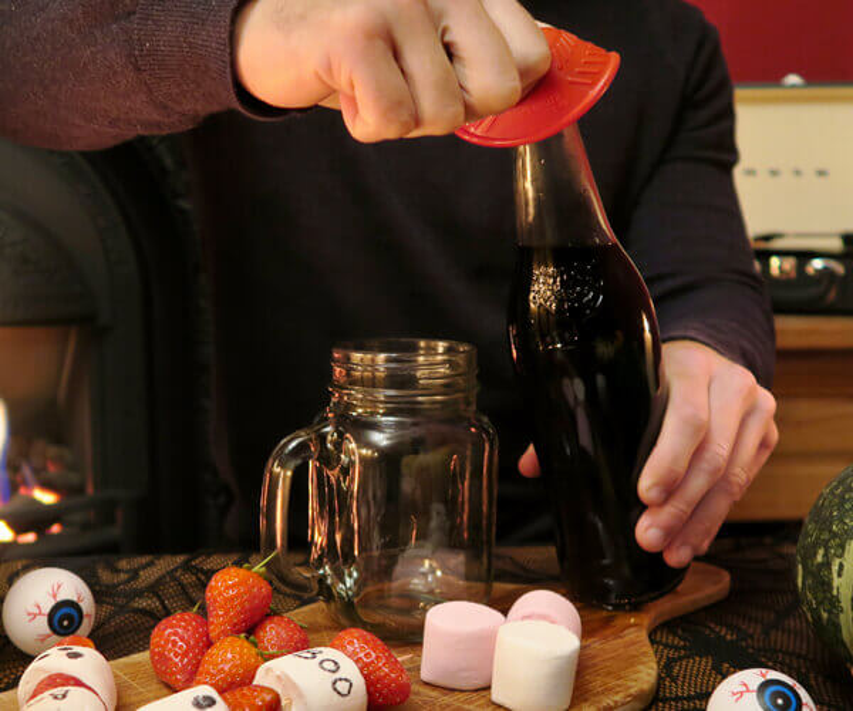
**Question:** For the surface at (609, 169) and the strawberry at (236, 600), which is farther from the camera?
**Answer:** The surface at (609, 169).

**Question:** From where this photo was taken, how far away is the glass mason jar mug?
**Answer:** Around 61.1cm.

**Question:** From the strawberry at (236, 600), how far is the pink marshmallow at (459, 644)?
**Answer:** Around 9.5cm.

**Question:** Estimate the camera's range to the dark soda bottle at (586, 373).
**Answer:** Around 60.4cm.

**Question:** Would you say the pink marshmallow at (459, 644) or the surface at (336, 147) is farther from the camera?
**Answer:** The surface at (336, 147).

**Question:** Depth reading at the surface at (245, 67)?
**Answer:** Around 55.9cm.

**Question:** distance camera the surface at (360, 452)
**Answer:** Around 60.8cm.

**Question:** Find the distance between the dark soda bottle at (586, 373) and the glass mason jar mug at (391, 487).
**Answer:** Around 10.0cm.

